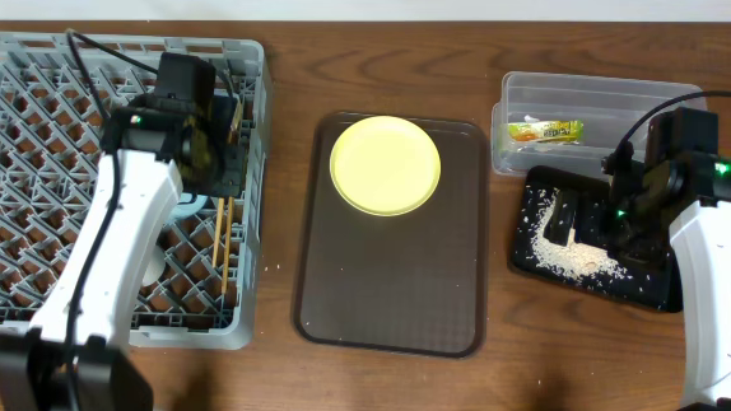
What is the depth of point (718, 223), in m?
0.47
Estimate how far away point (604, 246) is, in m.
0.67
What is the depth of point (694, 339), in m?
0.46
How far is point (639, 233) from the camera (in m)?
0.61
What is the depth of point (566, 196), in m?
0.70
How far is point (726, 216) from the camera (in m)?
0.48
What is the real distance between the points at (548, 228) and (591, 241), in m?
0.09
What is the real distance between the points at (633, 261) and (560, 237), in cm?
8.3
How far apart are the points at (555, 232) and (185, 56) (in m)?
0.47
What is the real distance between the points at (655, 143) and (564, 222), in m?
0.13
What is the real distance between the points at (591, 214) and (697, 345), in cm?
24.5
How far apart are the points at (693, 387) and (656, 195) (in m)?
0.18
